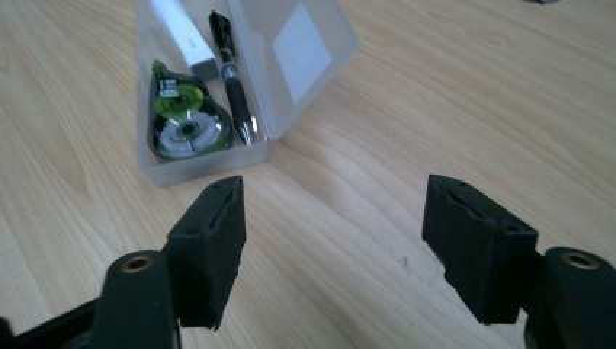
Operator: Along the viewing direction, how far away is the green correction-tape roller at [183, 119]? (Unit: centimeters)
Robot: 19.1 centimeters
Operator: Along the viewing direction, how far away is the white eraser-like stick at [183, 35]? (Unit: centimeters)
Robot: 22.7 centimeters
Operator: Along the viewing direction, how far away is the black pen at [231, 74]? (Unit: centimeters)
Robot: 21.5 centimeters
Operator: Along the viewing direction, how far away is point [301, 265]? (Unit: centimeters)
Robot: 16.1 centimeters
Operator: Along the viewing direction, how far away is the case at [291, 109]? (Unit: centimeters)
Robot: 17.1 centimeters
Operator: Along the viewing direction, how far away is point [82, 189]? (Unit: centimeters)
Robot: 18.4 centimeters
